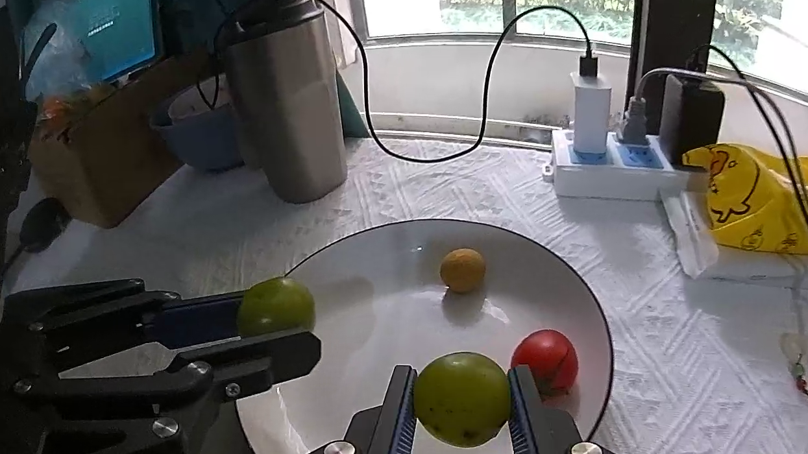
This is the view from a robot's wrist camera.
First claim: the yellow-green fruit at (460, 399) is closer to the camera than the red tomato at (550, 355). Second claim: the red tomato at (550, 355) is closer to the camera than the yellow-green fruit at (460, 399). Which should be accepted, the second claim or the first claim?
the first claim
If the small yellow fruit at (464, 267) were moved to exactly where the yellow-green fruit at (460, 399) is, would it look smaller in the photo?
no
